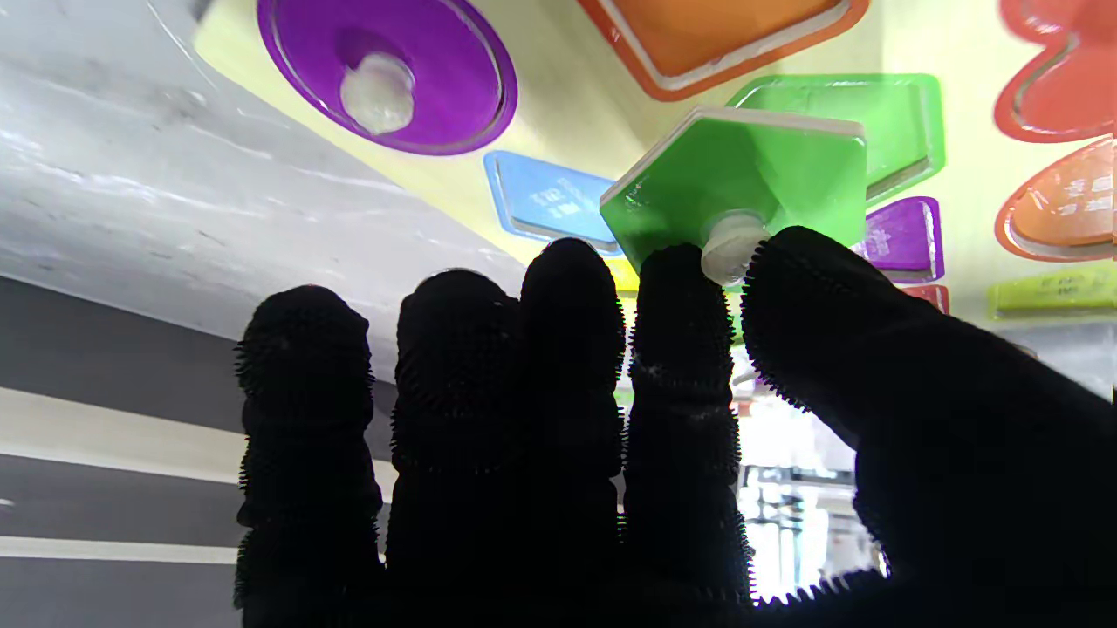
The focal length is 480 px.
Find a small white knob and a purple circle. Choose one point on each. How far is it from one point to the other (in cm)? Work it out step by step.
Small white knob: pixel (378, 85), depth ≈ 9.0 cm
Purple circle: pixel (319, 33), depth ≈ 8.9 cm
Offset across the image ≈ 1.4 cm
Depth offset = 9.0 - 8.9 = 0.1 cm
Straight-line distance = sqrt(offset across the image^2 + depth offset^2) = sqrt(1.4^2 + 0.1^2) = 1.4 cm
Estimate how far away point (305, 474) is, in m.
0.089
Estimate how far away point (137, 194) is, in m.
0.169
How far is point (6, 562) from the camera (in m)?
0.288
